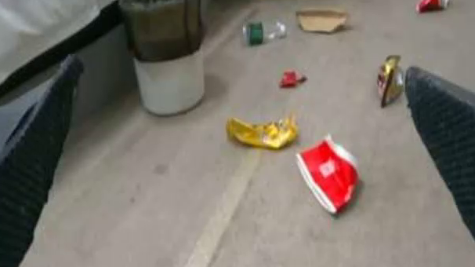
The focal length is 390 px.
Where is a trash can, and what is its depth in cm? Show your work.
Pixel: (161, 12)
Opposite edges: (134, 55), (202, 39)
Span in the image = sqrt((202 - 134)**2 + (55 - 39)**2) = 70 px
Physical span ~ 19.1 cm
Distance = focal length * physical span / span in the image = 390 * 19.1 / 70 = 106.4 cm
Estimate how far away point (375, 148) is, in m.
0.899
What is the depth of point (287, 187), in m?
0.830
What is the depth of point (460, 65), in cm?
114.7
